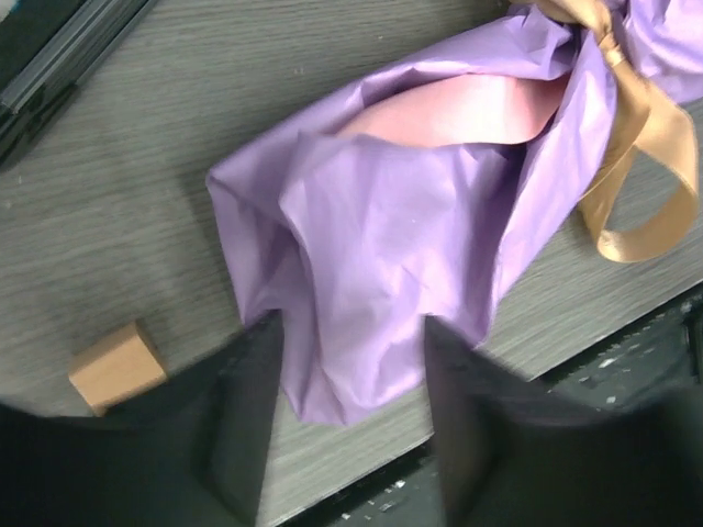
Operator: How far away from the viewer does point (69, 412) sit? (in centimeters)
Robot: 17.7 cm or so.
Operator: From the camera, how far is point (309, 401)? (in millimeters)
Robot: Approximately 182 mm.
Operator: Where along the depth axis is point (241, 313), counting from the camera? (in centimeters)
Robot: 18.4 cm.
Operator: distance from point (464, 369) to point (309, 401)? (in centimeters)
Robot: Around 9.9 cm.
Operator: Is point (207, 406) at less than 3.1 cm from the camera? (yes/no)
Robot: no
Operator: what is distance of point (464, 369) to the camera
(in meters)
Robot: 0.096 m, roughly.
